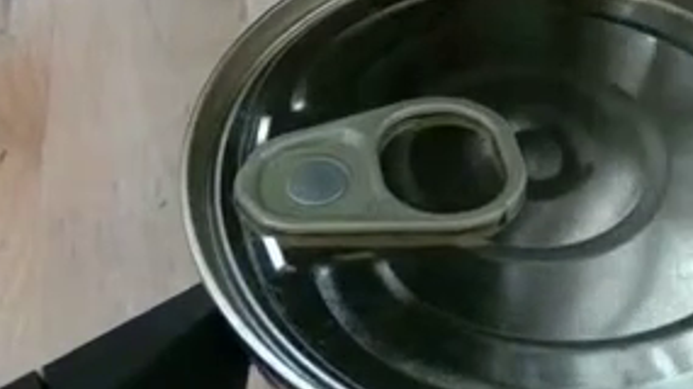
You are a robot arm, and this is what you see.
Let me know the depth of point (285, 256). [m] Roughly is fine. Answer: About 0.09 m.
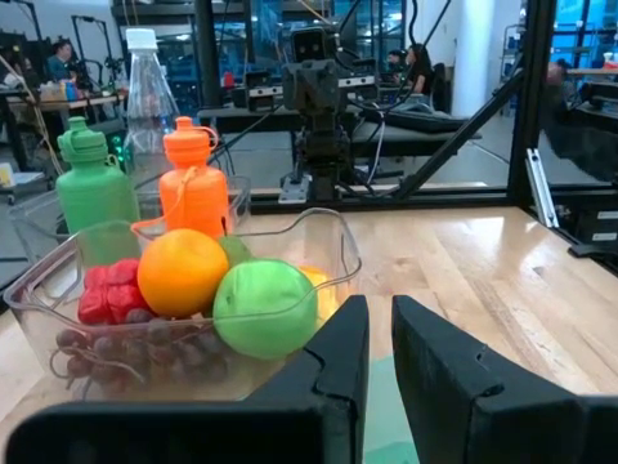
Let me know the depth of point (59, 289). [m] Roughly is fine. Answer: About 0.40 m.
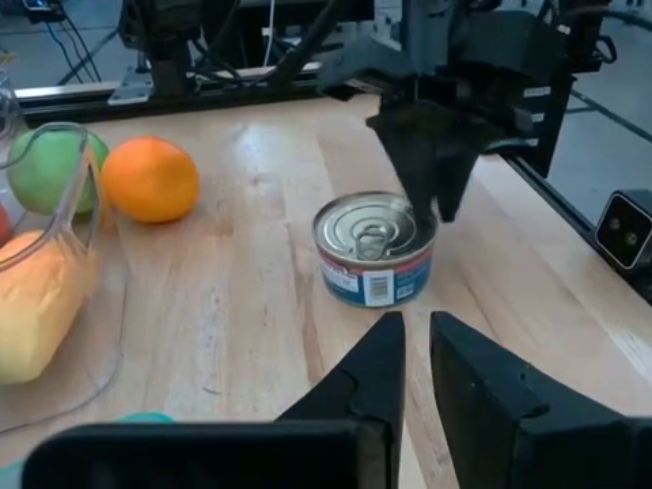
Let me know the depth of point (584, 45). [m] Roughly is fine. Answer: About 0.64 m.
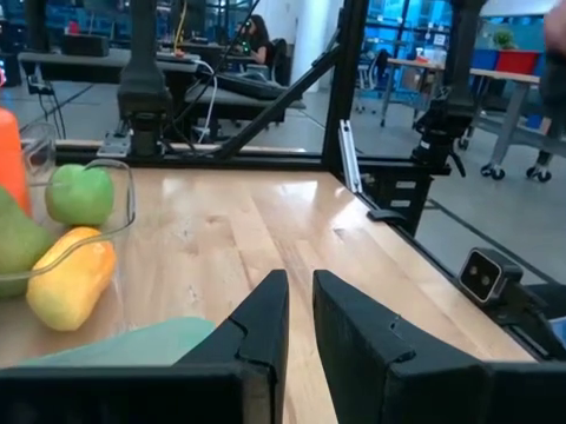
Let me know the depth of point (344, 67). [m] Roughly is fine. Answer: About 0.72 m.
